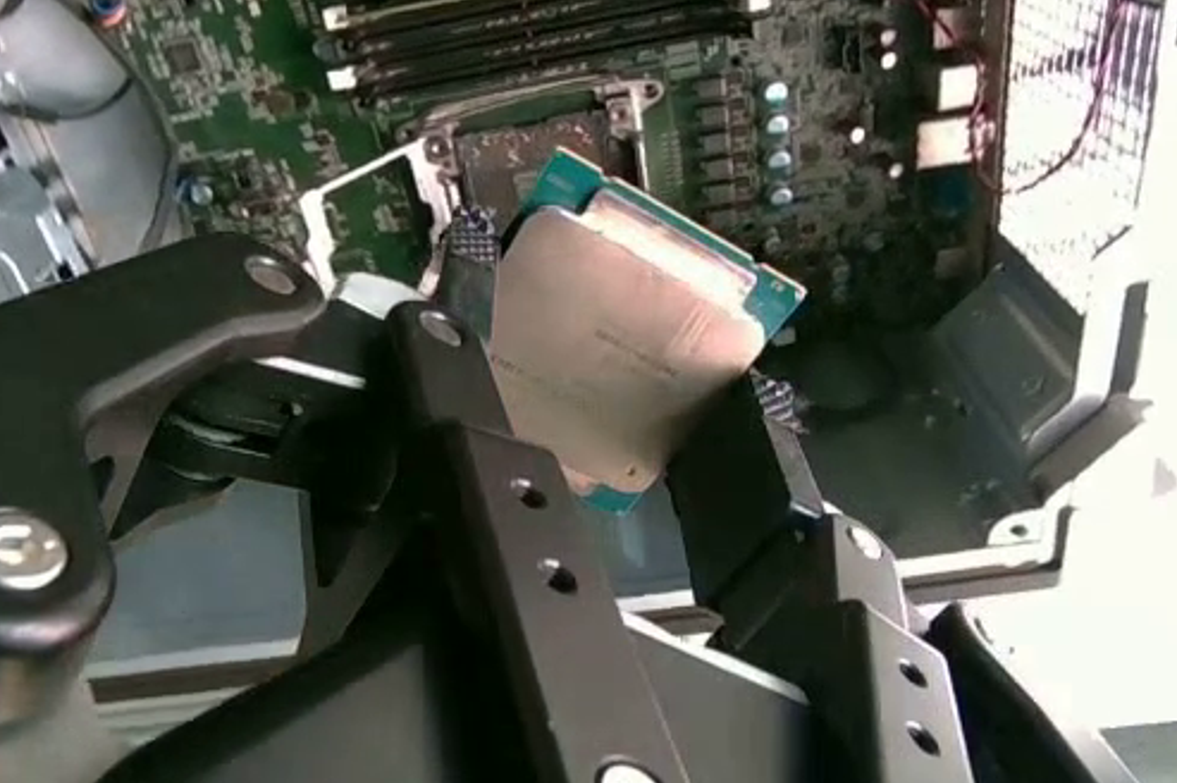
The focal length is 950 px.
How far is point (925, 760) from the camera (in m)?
0.08
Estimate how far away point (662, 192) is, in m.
0.38
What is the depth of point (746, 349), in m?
0.14
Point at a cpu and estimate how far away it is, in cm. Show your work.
Pixel: (609, 380)
Edge pixels: (494, 274), (706, 399)
Apparent size = sqrt((706 - 494)^2 + (399 - 274)^2) = 246 px
Actual size ≈ 3.7 cm
Distance from the camera = focal length * actual size / apparent size = 950 * 3.7 / 246 = 14.3 cm
